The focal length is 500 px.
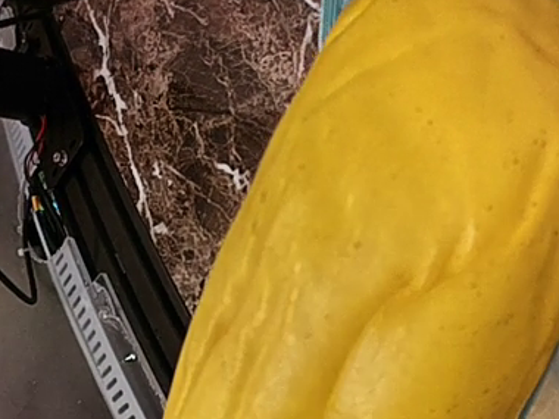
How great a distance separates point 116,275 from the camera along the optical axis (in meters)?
0.368

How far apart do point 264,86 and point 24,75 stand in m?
0.239

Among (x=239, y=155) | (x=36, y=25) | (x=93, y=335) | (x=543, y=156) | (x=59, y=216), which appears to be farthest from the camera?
(x=36, y=25)

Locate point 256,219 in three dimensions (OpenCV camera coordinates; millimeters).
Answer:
(-3, 1, 62)

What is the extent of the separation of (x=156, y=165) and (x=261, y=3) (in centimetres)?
13.2

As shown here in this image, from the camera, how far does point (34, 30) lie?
0.466 m

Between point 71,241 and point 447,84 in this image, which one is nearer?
point 447,84

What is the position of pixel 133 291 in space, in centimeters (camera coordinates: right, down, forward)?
(-10.8, 6.0, 35.7)

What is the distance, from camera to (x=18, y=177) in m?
0.466

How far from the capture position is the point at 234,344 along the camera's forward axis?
58 mm

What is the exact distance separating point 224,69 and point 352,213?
11.14 inches

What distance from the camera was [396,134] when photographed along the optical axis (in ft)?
0.165

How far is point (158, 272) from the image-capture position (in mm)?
341

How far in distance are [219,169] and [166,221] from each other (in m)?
0.057

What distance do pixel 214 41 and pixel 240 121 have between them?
0.209 ft

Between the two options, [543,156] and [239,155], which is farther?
[239,155]

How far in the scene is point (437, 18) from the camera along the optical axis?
0.052 metres

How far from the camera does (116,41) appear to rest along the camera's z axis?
38.5 centimetres

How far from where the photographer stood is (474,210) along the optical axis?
45 mm

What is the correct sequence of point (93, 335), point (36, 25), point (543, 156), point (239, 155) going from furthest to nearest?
point (36, 25) → point (93, 335) → point (239, 155) → point (543, 156)

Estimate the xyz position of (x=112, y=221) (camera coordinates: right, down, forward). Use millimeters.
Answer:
(-128, 9, 372)

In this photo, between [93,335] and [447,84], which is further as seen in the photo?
[93,335]
